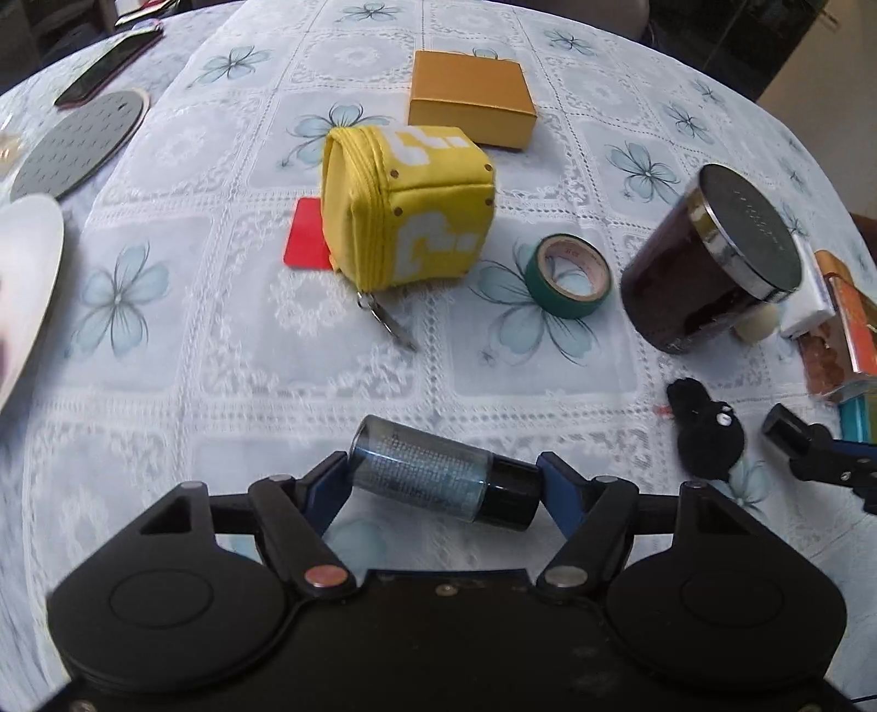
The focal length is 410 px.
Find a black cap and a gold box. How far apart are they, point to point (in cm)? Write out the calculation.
Black cap: at (513, 493), depth ≈ 13.6 cm
Gold box: at (476, 95), depth ≈ 23.7 cm
Difference across the image ≈ 22.8 cm
Depth difference = 23.7 − 13.6 = 10.1 cm
Distance = √(difference across the image² + depth difference²) = √(22.8² + 10.1²) = 24.9 cm
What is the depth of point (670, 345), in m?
0.221
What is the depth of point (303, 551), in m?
0.067
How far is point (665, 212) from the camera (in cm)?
28.1
